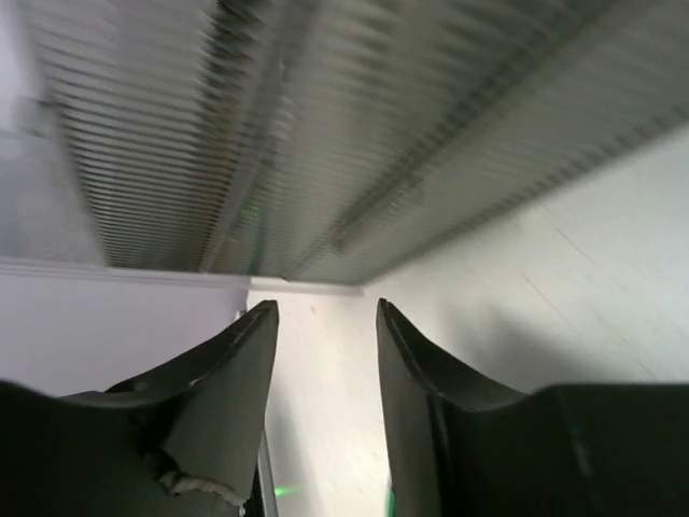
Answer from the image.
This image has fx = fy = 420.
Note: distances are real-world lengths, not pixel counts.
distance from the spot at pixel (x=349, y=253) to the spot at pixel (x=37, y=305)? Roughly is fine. 614 millimeters.
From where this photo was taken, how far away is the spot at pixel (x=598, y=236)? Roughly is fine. 136 millimeters.
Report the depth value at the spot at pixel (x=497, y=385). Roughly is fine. 79 millimeters.
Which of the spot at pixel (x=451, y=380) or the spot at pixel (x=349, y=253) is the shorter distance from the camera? The spot at pixel (x=451, y=380).
